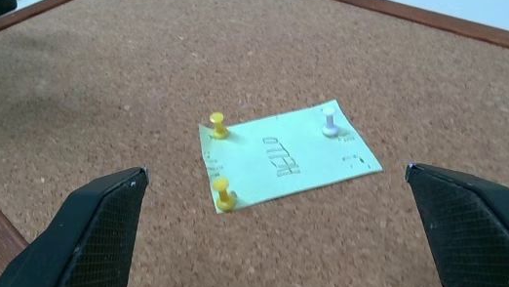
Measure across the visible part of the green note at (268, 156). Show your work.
Physical size ≈ 7.5 cm
Endpoints: (207, 170), (359, 136)
Size in pixels = √((359 - 207)² + (170 - 136)²) = 156 px
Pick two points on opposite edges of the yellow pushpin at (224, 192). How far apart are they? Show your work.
Physical size ≈ 1.4 cm
Endpoints: (221, 178), (228, 211)
Size in pixels = √((228 - 221)² + (211 - 178)²) = 34 px
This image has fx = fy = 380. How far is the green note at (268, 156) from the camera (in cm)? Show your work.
Distance from the camera = focal length × physical size / size in pixels = 380 × 7.5 / 156 = 18.3 cm
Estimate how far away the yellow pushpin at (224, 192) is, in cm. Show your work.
Distance from the camera = focal length × physical size / size in pixels = 380 × 1.4 / 34 = 15.6 cm
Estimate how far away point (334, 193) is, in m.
0.16
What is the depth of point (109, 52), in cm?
26.0
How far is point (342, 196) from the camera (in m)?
0.16
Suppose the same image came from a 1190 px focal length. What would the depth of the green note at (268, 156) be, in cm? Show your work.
Distance from the camera = focal length × physical size / size in pixels = 1190 × 7.5 / 156 = 57.2 cm
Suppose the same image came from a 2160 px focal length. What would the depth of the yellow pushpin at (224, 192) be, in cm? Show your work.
Distance from the camera = focal length × physical size / size in pixels = 2160 × 1.4 / 34 = 88.9 cm
